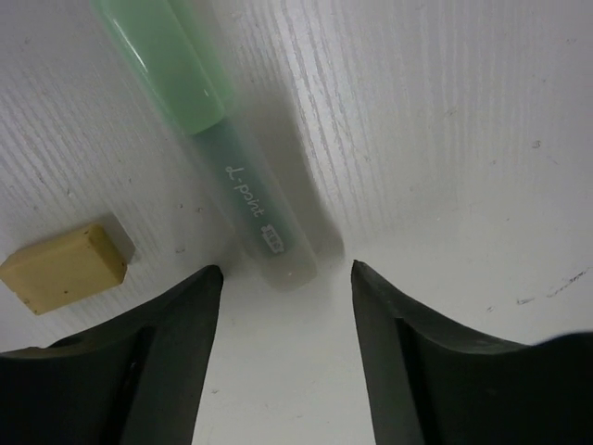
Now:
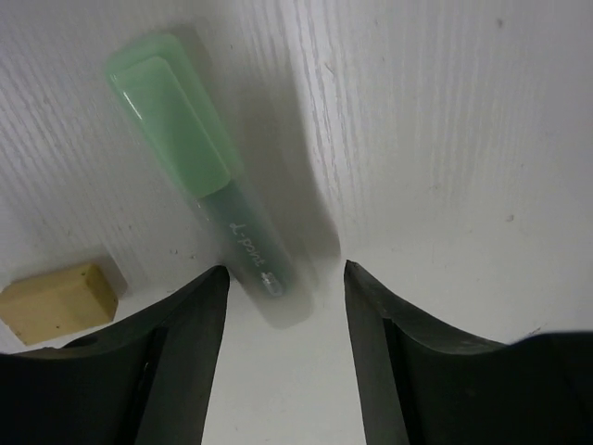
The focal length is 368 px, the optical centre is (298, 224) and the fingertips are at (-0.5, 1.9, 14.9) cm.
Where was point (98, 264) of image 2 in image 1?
[101, 224]
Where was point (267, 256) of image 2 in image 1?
[267, 206]
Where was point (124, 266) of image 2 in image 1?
[129, 225]
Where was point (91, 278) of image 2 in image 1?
[94, 237]
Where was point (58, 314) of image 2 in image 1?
[65, 278]
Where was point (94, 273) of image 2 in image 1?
[97, 231]
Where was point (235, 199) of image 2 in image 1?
[231, 140]
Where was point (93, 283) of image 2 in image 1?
[97, 242]
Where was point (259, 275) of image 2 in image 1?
[259, 229]
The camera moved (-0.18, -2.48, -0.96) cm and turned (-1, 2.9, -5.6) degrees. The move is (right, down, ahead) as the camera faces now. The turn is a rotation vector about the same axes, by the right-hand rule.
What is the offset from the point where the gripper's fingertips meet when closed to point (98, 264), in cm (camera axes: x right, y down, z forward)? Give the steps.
In image 1: (101, 224)
Lens distortion: small
With the camera's turn undone = (101, 224) rotated by (1, -2.9, 5.6) degrees = (78, 197)
Disparity in y = 197 - 264 = -67 px
Pixels from centre = 197 - 224 = -27 px
Depth = (focal length * move down - pixels from centre * move ahead) / disparity = (368 * (-2.48) - (-27) * (-0.96)) / (-67) = (-912.64 - 25.92) / (-67) = -938.56 / (-67) = 14.0 cm
Right of the camera = (x - centre x) * depth / focal length = (98 - 298) * 14.0 / 368 = -7.6 cm
Down from the camera = (y - centre y) * depth / focal length = (264 - 224) * 14.0 / 368 = 1.5 cm
From the fingertips = (right, down, depth) - fingertips = (-7.6, 1.5, 14.0) - (-0.5, 1.9, 14.9) = (-7.1, -0.4, -0.9) cm
Between the fingers? no
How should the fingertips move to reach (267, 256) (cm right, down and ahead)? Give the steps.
In image 1: (267, 206)
Lens distortion: small
With the camera's turn undone = (267, 206) rotated by (1, -2.9, 5.6) degrees = (250, 196)
Disparity in y = 196 - 256 = -60 px
Pixels from centre = 196 - 224 = -28 px
Depth = (focal length * move down - pixels from centre * move ahead) / disparity = (368 * (-2.48) - (-28) * (-0.96)) / (-60) = (-912.64 - 26.88) / (-60) = -939.52 / (-60) = 15.7 cm
Right of the camera = (x - centre x) * depth / focal length = (267 - 298) * 15.7 / 368 = -1.3 cm
Down from the camera = (y - centre y) * depth / focal length = (256 - 224) * 15.7 / 368 = 1.4 cm
From the fingertips = (right, down, depth) - fingertips = (-1.3, 1.4, 15.7) - (-0.5, 1.9, 14.9) = (-0.8, -0.5, 0.8) cm
Between the fingers? maybe
